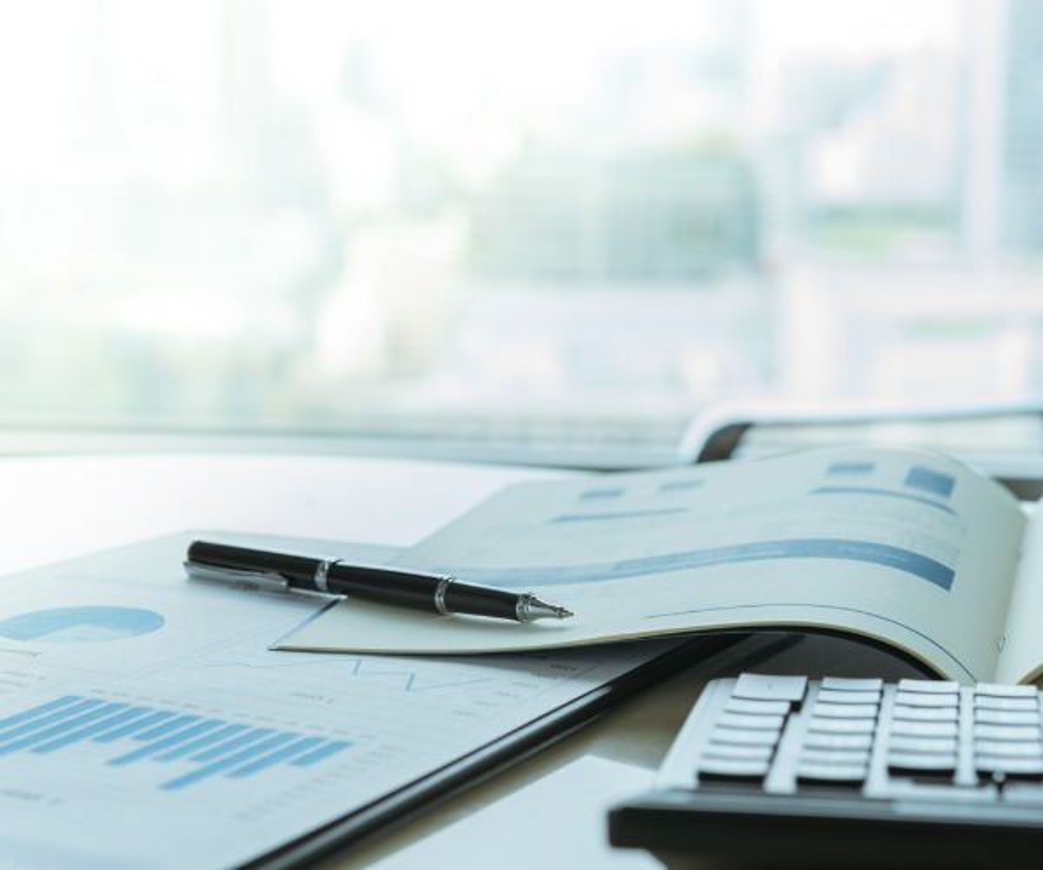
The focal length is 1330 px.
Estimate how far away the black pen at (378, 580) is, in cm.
49.3
